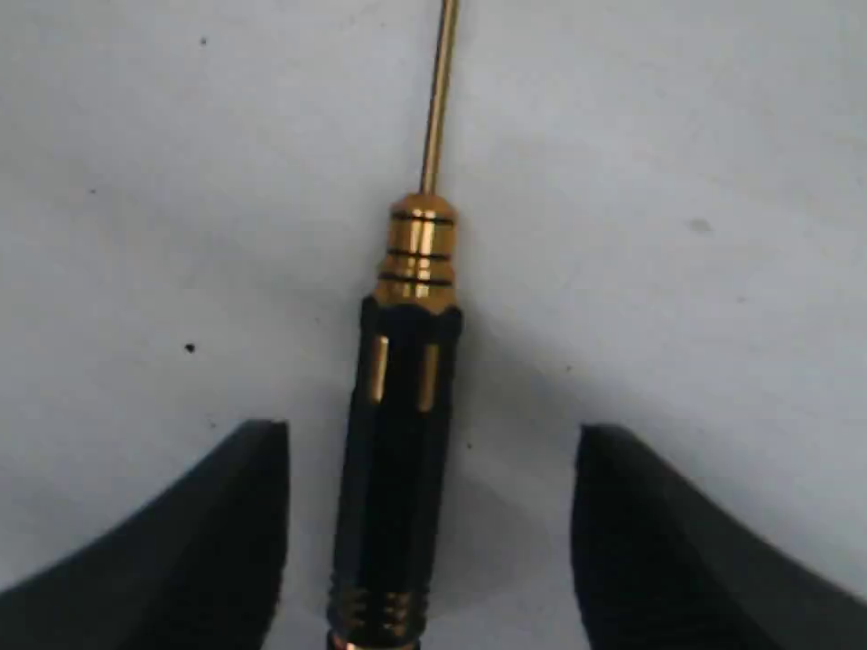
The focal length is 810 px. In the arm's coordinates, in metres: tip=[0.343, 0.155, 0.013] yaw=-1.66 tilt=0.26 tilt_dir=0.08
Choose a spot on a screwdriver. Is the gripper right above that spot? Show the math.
Screwdriver: at (399, 424)
Going straight down, the gripper lands at: (434, 444)
Gap right in the image ≈ -0.006 m
Gap up in the image ≈ 0.003 m
Image right, in the arm's axes = (cos(yaw), sin(yaw)) = (cos(-1.66), sin(-1.66)) = (-0.089, -0.996)
Image up, in the arm's axes = (-sin(yaw), cos(yaw)) = (0.996, -0.089)
Move = gap right * image right + gap up * image up = -0.006 * (-0.089, -0.996) + 0.003 * (0.996, -0.089) = (0.004, 0.006) m
Target = tip + move = (0.343, 0.155) + (0.004, 0.006) = (0.347, 0.161) m
Distance to move = sqrt(0.004^2 + 0.006^2) = 0.007 m
Lined up (within 0.02 m)? 0.007 < 0.02, so yes
